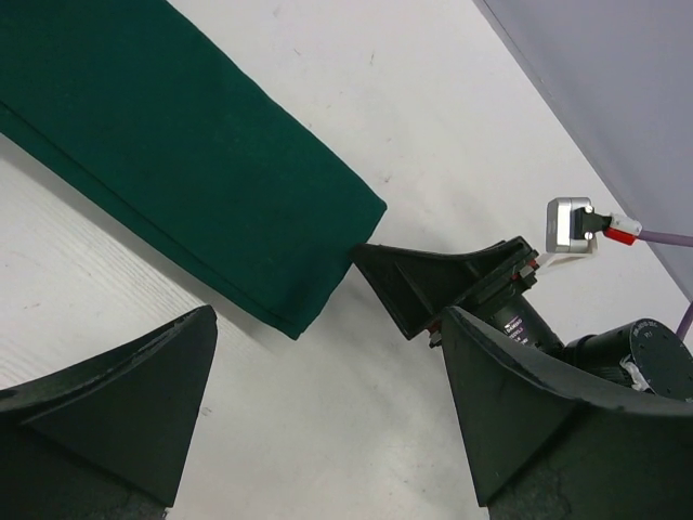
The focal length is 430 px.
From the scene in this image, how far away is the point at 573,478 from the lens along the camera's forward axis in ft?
0.213

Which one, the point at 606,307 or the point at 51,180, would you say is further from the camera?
the point at 606,307

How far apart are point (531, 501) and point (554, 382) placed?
0.023 metres

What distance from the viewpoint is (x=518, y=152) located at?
1.771 feet

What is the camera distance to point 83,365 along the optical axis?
0.092m

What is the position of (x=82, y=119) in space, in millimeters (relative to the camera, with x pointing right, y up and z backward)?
(-185, 103, -298)

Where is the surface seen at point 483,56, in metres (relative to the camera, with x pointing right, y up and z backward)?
(0.176, 0.263, -0.533)

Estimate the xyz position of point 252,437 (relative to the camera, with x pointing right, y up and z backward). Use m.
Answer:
(-0.075, -0.141, -0.347)

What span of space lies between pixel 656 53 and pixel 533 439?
61.1 cm

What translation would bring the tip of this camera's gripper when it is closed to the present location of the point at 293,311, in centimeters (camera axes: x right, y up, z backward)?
(-3.7, -2.1, -20.5)

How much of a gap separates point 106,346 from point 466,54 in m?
0.499

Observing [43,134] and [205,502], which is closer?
[43,134]

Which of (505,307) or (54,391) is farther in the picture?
(505,307)

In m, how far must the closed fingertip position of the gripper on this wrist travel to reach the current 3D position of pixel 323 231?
0.218

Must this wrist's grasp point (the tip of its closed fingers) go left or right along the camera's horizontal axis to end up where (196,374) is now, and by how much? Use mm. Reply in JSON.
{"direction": "left", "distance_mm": 40}

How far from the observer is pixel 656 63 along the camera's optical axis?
0.509 meters

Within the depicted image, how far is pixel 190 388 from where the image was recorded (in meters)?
0.123

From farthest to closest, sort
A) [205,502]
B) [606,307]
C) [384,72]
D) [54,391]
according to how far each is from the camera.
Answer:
[606,307], [384,72], [205,502], [54,391]

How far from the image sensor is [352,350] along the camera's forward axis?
0.397m

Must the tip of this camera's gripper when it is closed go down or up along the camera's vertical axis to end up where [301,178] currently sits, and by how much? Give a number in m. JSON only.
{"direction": "up", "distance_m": 0.090}

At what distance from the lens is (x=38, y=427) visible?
6.3 centimetres

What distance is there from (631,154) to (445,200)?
34.6cm

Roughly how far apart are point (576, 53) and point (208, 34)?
469 millimetres

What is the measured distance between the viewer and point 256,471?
344 mm

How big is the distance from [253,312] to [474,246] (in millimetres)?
269

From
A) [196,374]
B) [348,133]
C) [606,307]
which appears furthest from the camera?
[606,307]

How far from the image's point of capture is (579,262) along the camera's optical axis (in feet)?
1.877
